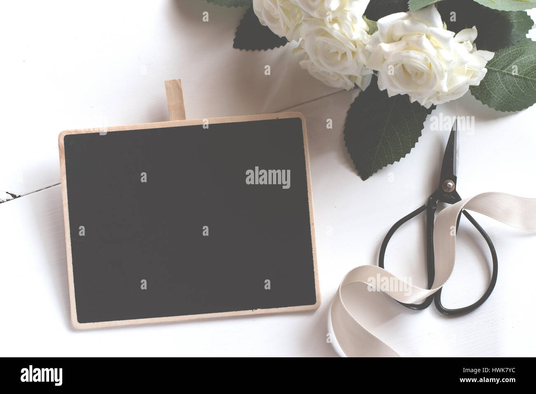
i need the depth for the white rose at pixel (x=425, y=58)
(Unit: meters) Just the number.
0.460

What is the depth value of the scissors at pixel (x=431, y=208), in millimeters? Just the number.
553

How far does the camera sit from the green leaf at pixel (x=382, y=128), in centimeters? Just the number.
54.4

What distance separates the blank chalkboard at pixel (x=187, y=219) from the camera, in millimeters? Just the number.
539

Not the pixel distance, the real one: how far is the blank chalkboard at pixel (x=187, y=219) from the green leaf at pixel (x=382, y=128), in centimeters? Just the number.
17.3

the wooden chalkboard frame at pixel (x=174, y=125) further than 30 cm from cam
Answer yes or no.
yes

